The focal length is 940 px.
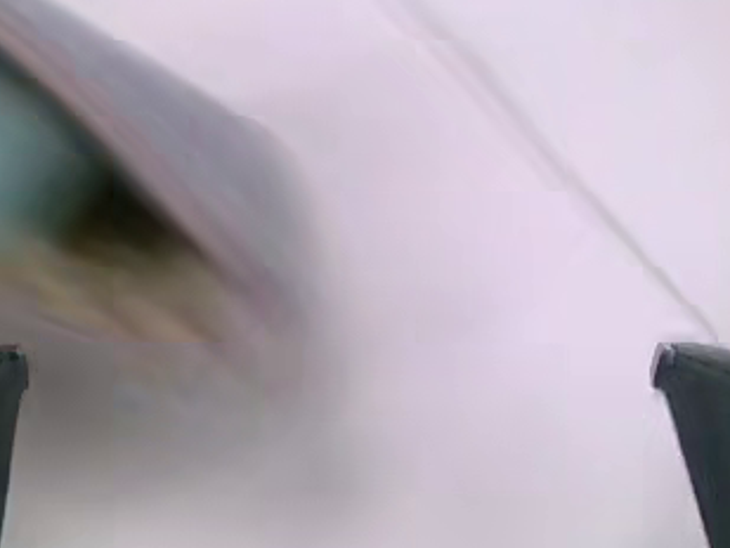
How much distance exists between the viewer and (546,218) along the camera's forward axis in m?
0.271

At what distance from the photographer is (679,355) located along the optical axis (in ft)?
0.337

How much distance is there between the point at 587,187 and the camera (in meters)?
0.286

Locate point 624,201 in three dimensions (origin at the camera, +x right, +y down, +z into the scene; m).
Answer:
(0.077, -0.021, 0.290)

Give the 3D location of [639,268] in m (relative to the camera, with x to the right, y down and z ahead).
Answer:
(0.077, -0.002, 0.276)

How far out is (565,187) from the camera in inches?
11.11

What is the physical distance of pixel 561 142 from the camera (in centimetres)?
29.2

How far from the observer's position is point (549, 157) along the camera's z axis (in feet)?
0.940

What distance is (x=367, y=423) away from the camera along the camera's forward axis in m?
0.200

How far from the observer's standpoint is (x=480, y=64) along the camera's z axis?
29.7 cm

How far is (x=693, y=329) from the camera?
270 millimetres
